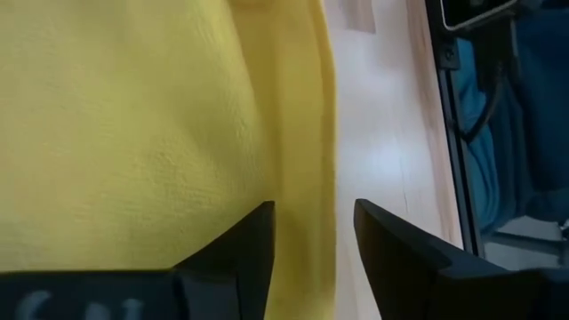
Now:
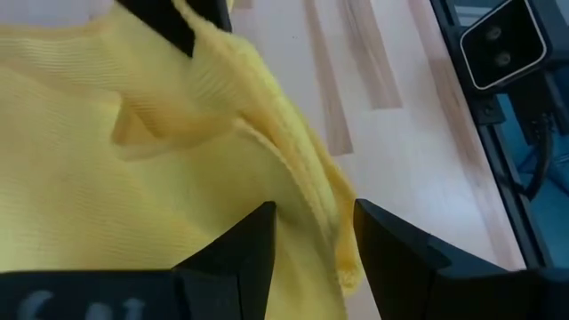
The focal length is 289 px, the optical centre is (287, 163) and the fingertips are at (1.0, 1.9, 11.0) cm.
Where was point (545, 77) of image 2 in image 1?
[510, 22]
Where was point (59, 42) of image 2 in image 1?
out of view
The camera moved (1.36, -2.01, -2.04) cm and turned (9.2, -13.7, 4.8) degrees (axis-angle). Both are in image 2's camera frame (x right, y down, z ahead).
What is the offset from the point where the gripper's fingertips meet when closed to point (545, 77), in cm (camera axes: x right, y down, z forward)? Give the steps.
Match in image 1: (510, 22)
Lens distortion: small
With the camera's turn undone = (510, 22) rotated by (-9.2, 13.7, -4.8) degrees = (607, 26)
Shift in x = 607 - 545 = 62 px
Pixels from centre = 607 - 287 = 320 px
Depth = (focal length * move right - pixels from centre * move ahead) / shift = (289 * 1.36 - 320 * (-2.04)) / 62 = (393.04 - (-652.8)) / 62 = 1045.84 / 62 = 16.9 cm
Right of the camera: about 15.3 cm
Down from the camera: about -5.1 cm
Offset = (right, down, depth) - fingertips = (15.3, -5.1, 16.9) - (1.0, 1.9, 11.0) = (14.3, -7.0, 5.9) cm
If I closed now, would that point be between the fingertips? no
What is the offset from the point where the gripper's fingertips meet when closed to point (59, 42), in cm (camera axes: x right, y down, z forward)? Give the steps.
Match in image 1: out of view, so can't triangulate
Estimated depth: about 13.7 cm
Right of the camera: about -11.0 cm
Down from the camera: about -5.8 cm
Offset = (right, down, depth) - fingertips = (-11.0, -5.8, 13.7) - (1.0, 1.9, 11.0) = (-12.0, -7.7, 2.7) cm
If I closed now, would that point be between the fingertips? no
